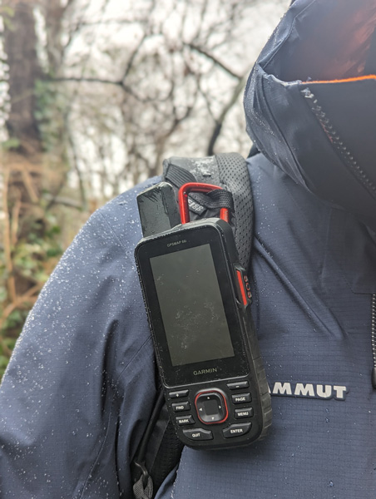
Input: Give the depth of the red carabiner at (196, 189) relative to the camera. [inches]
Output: 20.4in.
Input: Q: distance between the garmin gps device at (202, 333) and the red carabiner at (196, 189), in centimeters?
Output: 9.5cm.
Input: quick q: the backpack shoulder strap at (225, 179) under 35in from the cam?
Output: Yep.
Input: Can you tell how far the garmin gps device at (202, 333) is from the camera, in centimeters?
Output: 48.5cm.
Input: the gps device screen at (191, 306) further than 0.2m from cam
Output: Yep.
